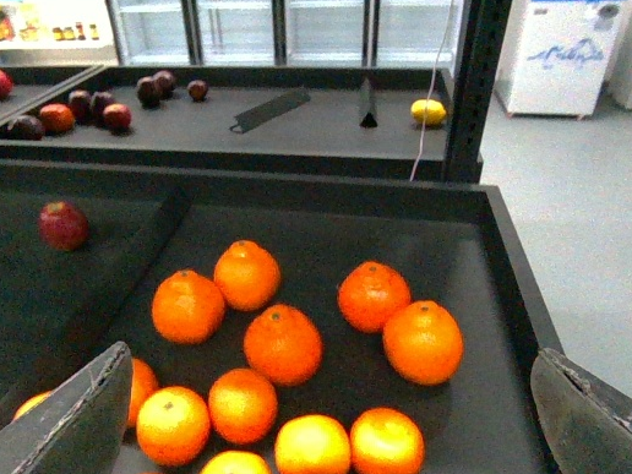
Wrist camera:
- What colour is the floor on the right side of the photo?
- The floor is light grey.
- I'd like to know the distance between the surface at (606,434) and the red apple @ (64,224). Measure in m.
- 0.923 m
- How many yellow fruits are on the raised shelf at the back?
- There is one yellow fruit on the raised back shelf.
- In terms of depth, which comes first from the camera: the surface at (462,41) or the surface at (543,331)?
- the surface at (543,331)
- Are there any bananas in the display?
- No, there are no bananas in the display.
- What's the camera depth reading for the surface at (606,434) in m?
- 0.080 m
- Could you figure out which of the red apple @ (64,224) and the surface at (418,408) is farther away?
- the red apple @ (64,224)
